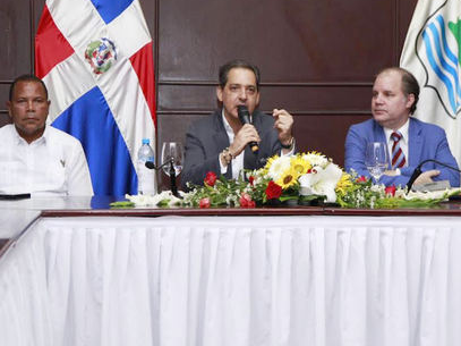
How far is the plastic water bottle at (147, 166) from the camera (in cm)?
337.2
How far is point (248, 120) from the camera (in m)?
2.992
